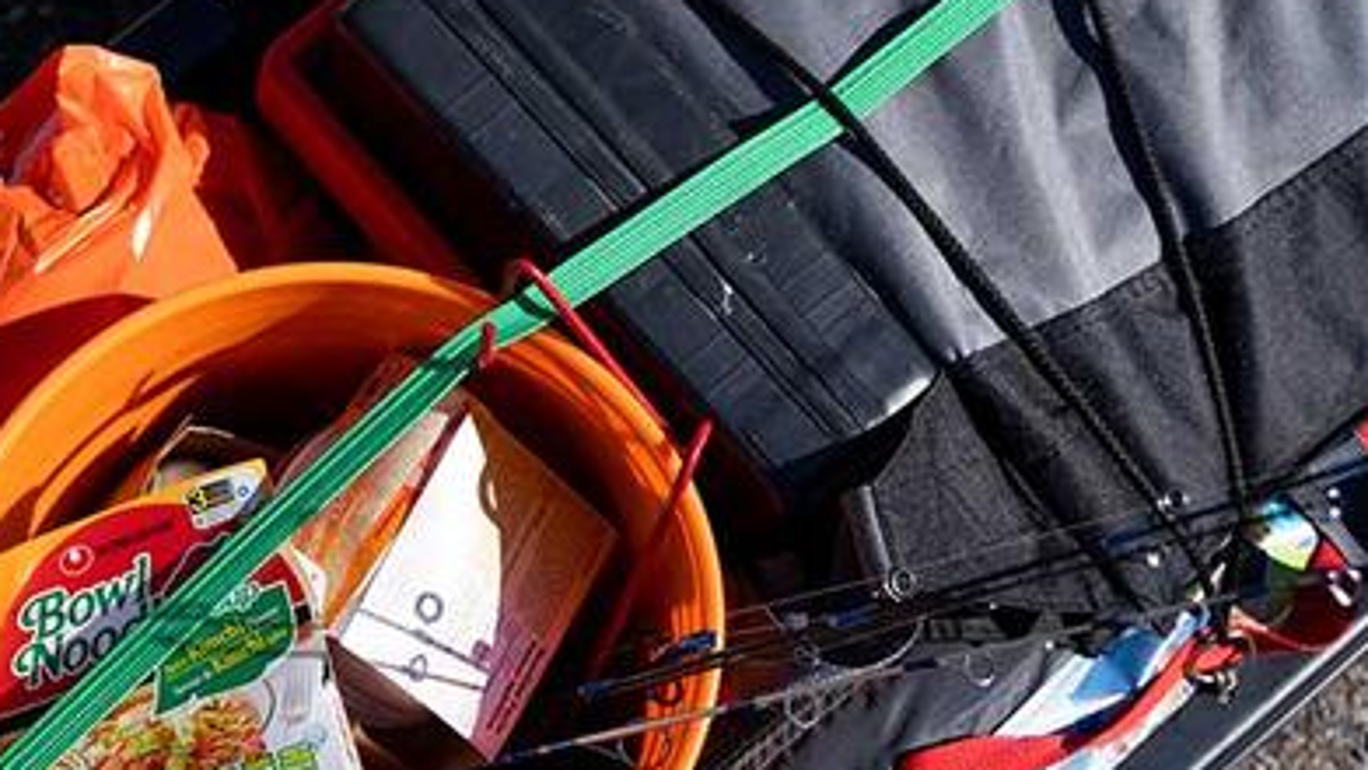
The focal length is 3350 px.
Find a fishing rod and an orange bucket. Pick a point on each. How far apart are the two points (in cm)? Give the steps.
Fishing rod: pixel (897, 673), depth ≈ 129.3 cm
Orange bucket: pixel (285, 400), depth ≈ 139.4 cm
Offset across the image ≈ 26.0 cm
Depth offset = 139.4 - 129.3 = 10.1 cm
Straight-line distance = √(offset across the image² + depth offset²) = √(26.0² + 10.1²) = 27.9 cm
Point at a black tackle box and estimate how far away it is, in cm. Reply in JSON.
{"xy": [593, 152], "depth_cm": 131.3}
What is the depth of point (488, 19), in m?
1.327
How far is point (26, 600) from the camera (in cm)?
127.6
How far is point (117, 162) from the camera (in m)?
1.351
